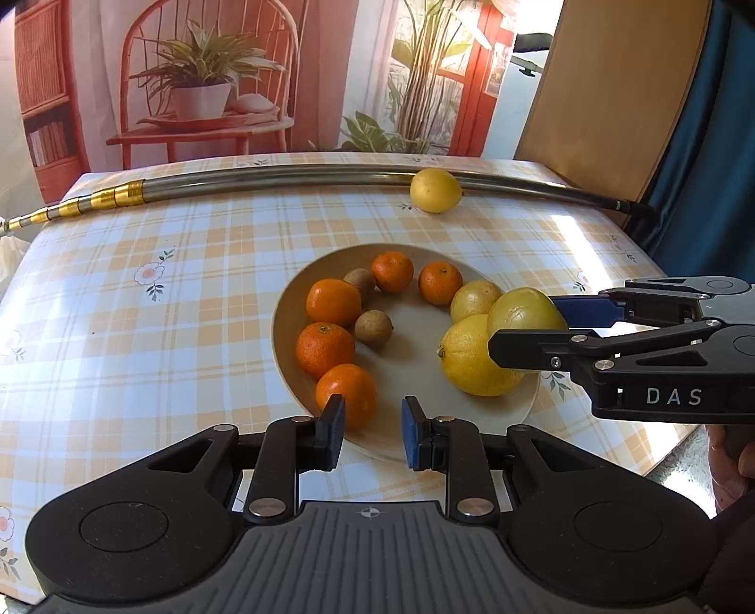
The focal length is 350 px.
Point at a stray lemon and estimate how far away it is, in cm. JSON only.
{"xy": [435, 190], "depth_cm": 36.6}
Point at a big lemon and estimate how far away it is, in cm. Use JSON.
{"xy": [472, 359], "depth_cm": 20.5}
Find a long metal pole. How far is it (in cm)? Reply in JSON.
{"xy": [283, 177], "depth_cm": 37.9}
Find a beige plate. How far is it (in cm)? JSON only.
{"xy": [283, 331], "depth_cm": 22.5}
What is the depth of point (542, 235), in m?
0.410
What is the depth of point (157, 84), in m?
0.524
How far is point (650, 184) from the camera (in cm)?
53.5
